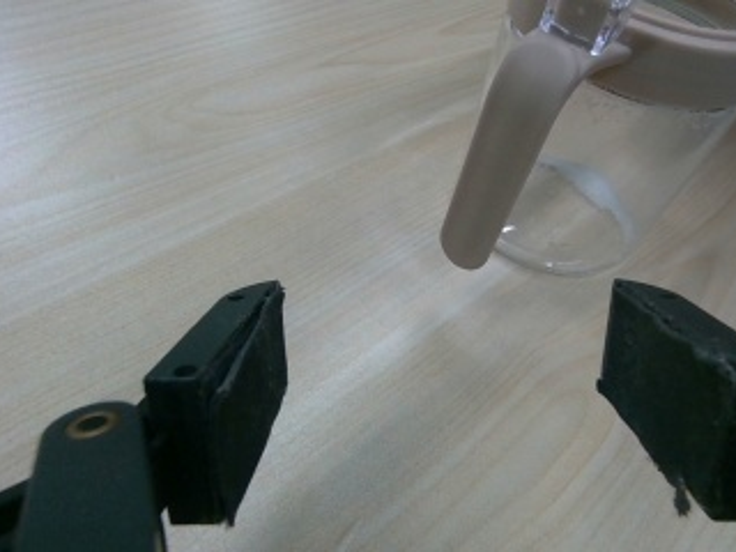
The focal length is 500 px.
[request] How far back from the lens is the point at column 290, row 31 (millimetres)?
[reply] ~280 millimetres
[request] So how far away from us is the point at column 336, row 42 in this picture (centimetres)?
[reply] ~28 centimetres
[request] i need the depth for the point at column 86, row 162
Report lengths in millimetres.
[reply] ~201 millimetres
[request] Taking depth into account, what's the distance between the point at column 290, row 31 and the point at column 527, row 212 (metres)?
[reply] ~0.19 metres
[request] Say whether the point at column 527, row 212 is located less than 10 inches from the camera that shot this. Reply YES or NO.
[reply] YES
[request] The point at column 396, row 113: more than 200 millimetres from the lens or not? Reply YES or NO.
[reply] YES
